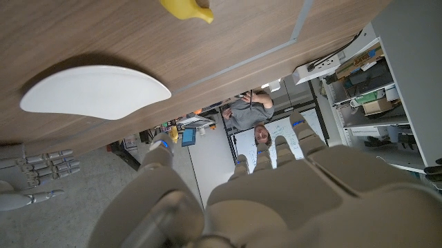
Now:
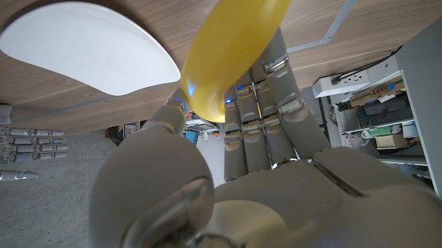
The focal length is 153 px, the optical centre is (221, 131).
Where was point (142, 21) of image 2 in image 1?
[132, 63]
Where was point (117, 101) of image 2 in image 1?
[116, 122]
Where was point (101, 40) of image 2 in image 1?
[100, 83]
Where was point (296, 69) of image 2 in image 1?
[274, 65]
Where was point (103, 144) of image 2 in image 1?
[106, 158]
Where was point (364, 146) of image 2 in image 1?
[354, 114]
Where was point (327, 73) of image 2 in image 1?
[303, 61]
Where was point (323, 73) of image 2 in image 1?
[300, 62]
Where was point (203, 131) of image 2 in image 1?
[199, 127]
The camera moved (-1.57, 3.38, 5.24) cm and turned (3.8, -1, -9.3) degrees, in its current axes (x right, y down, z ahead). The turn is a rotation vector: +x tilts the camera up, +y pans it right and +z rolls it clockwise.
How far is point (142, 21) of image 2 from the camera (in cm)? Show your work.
Same point in image 1: (132, 63)
Lens distortion: small, but non-square pixels can throw off triangulation
Depth ≈ 23.0 cm
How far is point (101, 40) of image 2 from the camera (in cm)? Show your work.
Same point in image 1: (100, 83)
Lens distortion: small, but non-square pixels can throw off triangulation
Depth ≈ 24.0 cm
